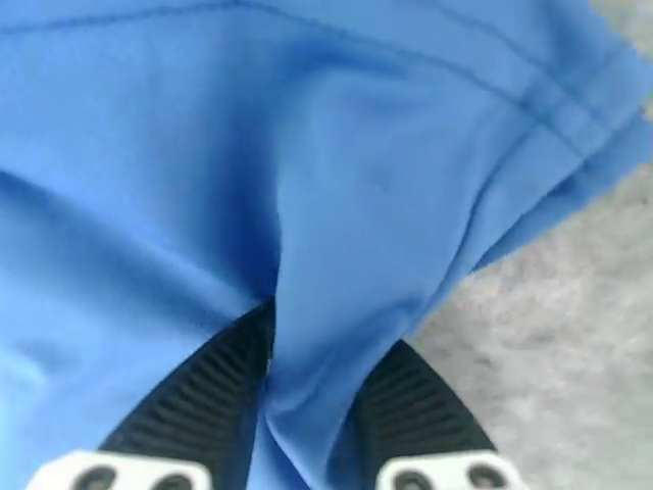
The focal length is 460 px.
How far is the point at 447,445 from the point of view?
3.33 inches

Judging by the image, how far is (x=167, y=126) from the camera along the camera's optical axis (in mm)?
101

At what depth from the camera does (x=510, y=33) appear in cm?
8.8

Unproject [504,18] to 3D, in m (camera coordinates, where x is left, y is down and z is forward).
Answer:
(-0.031, -0.042, 0.086)

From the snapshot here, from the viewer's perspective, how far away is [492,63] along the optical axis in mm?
90

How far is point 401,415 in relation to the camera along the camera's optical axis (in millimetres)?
92

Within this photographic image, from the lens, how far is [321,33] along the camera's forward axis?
0.296 ft

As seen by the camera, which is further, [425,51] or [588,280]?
[588,280]

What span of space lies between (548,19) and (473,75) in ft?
0.051

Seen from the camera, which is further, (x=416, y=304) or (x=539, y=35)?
(x=416, y=304)

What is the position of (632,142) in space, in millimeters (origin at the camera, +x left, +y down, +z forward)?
(-60, -21, 94)

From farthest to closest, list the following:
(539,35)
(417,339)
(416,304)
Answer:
(417,339) → (416,304) → (539,35)

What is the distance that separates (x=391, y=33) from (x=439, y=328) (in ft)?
0.250

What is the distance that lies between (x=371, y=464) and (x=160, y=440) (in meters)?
0.038

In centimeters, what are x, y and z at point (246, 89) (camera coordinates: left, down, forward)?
(1.9, -3.3, 9.7)

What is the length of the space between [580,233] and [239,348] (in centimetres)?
8.6

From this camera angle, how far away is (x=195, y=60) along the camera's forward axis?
95mm

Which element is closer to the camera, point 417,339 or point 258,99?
point 258,99

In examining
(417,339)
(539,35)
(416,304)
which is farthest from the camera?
(417,339)

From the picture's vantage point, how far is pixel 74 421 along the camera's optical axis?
0.464ft

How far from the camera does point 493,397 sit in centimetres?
14.0

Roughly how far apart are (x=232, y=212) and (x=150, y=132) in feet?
0.082

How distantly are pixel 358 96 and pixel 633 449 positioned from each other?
150mm
